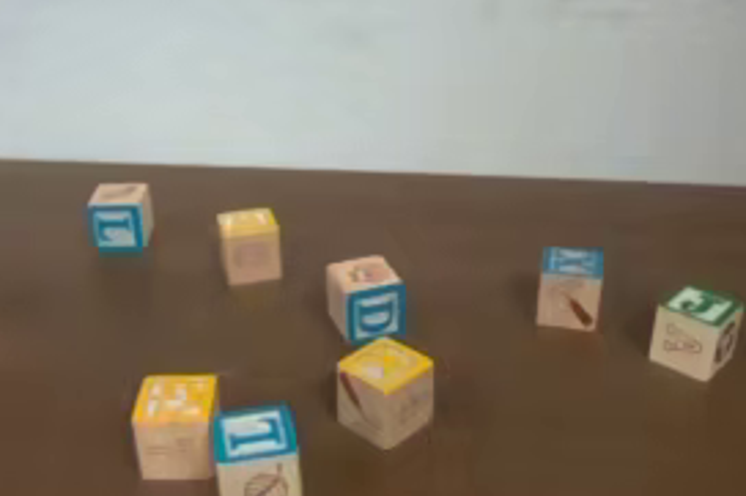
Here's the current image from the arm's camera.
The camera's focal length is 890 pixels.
**Question:** Please work out how wide the small cube at (698, 324) is. (Unit: centimeters) Round it. Reply in plain English.
**Answer:** The real-world width of the small cube at (698, 324) is close to 4 centimetres.

**Question:** What's the camera depth reading for the small cube at (698, 324) (centimeters)? Round it. Reply in plain English.
**Answer:** The z-distance from the camera to the small cube at (698, 324) is 41 centimetres.

